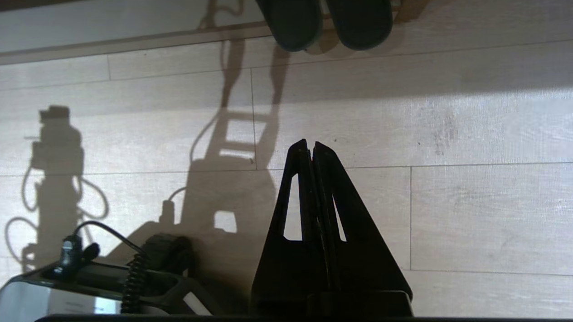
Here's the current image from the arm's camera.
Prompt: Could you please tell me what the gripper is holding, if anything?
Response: The gripper isn't holding anything.

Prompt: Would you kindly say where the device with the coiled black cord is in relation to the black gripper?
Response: To the left of the gripper.

Prompt: Which is nearest the camera out of the point at (97, 42) and the slippers at pixel (364, 22)?
Response: The slippers at pixel (364, 22), by the look of it.

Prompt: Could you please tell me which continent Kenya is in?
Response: Kenya is in Africa.

Prompt: What depth would a depth sensor at the camera report for the point at (483, 141)? Measure in m. Round it.
Response: Depth: 0.50m.

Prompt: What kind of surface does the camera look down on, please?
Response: A light wood-look plank floor.

Prompt: Estimate the camera's range to the point at (347, 131). Measure in m. Round it.
Response: About 0.54m from the camera.

Prompt: how far is the point at (97, 42) from the slippers at pixel (364, 22) in real life
Measure in m. Round it.
Response: Best guess: 0.48m.

